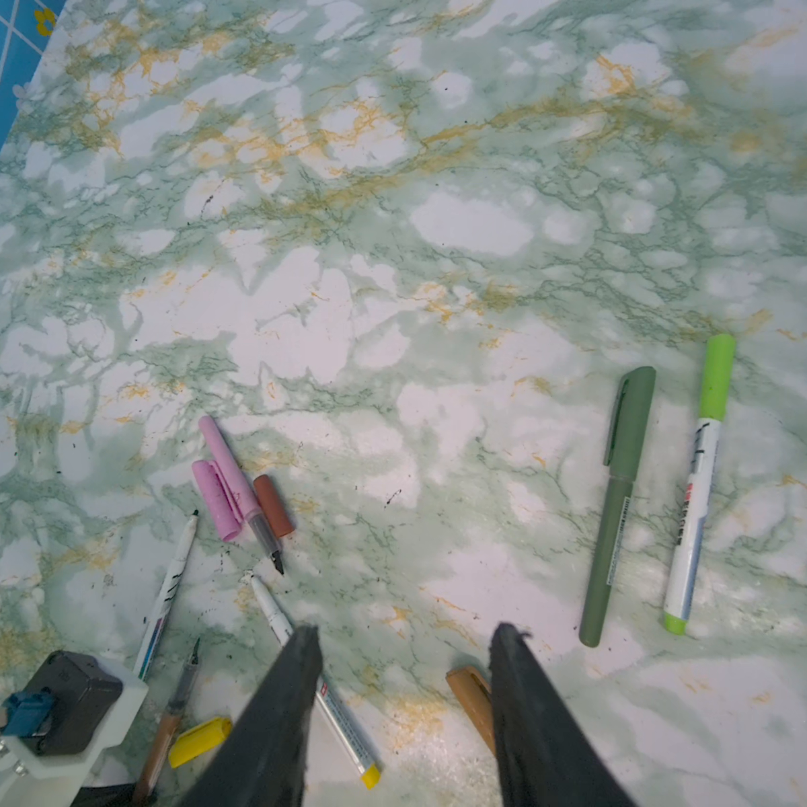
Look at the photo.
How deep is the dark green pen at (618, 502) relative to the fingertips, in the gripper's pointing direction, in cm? Close to 12.1 cm.
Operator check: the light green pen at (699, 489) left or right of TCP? Right, as far as I can tell.
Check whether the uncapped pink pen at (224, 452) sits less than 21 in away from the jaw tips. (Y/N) Y
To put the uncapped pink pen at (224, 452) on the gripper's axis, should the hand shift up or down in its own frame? It's down.
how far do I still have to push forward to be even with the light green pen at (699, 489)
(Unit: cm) 11.5 cm from the fingertips.
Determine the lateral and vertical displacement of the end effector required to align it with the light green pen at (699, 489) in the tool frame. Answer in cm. Shift 14.8 cm to the right and 5.2 cm down.
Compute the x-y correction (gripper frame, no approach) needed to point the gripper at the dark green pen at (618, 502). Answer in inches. The alignment correction needed for the dark green pen at (618, 502) in the gripper's frame is 4.5 in to the right and 2.6 in down.
